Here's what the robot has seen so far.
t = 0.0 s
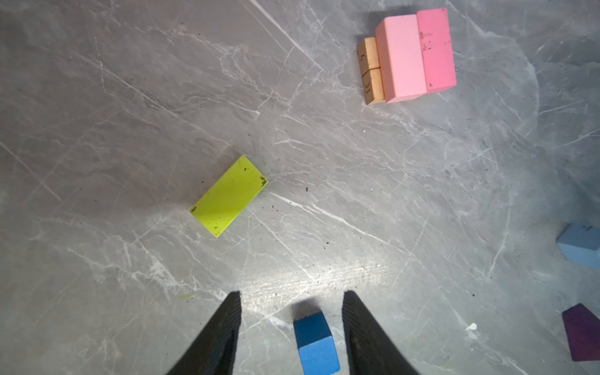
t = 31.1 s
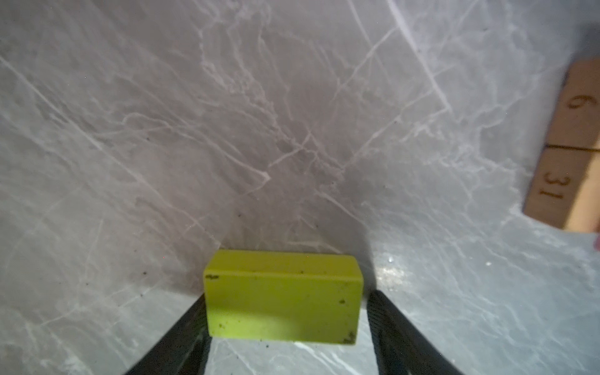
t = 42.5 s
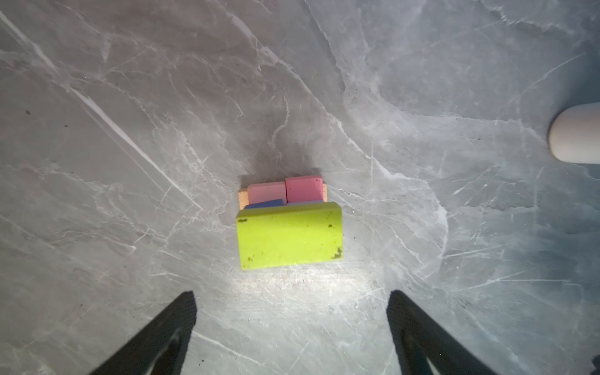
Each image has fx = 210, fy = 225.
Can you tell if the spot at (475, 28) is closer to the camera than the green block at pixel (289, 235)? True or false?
False
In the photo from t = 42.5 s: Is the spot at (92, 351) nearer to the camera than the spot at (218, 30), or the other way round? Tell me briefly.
The spot at (218, 30) is closer.
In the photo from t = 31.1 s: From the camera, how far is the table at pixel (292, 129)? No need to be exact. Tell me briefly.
It's roughly 8 centimeters from the lens.
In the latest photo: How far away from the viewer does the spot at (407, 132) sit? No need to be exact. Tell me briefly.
I'd estimate 19 centimeters.
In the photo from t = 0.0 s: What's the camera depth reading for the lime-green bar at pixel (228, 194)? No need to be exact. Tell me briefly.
The lime-green bar at pixel (228, 194) sits about 17 centimeters away.
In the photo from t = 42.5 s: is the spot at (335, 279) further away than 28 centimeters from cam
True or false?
False
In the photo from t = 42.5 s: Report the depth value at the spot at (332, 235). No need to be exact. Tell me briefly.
It's roughly 12 centimeters from the lens.
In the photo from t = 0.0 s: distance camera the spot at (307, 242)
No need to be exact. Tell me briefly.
Maybe 20 centimeters.
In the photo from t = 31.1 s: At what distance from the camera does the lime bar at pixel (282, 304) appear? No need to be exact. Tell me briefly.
That's 8 centimeters.
